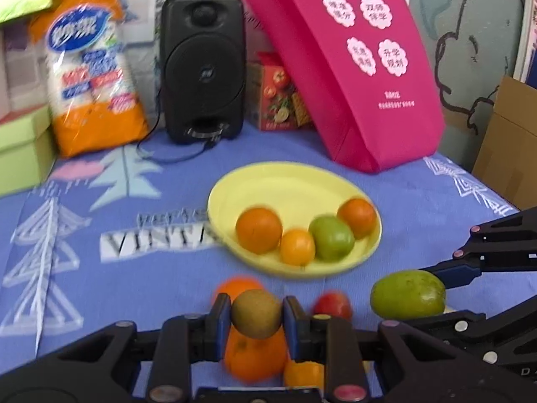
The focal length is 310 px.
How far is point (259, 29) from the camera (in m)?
0.50
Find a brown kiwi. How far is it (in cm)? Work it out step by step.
Location: (256, 314)
Edge pixels: (256, 289), (256, 339)
Size in pixels = 339 - 289 = 50 px
Physical size: about 2.3 cm
Depth = focal length * physical size / size in pixels = 310 * 2.3 / 50 = 14.3 cm
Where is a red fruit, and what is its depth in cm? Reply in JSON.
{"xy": [331, 305], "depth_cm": 21.6}
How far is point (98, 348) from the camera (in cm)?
8.0
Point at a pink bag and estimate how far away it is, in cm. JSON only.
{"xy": [350, 54], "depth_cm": 42.6}
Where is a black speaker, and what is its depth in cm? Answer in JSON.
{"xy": [202, 68], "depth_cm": 40.0}
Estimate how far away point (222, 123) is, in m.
0.47
